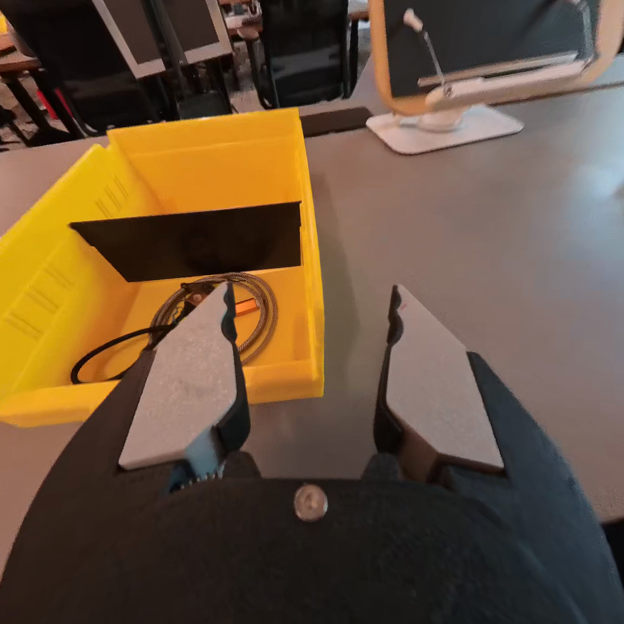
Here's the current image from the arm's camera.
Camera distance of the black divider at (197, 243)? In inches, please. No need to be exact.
10
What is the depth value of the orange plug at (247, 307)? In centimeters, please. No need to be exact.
26
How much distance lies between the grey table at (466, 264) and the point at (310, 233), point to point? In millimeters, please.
194
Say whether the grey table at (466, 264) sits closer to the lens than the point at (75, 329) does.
no
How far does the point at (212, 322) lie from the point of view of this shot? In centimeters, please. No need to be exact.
10
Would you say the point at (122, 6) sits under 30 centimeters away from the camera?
no
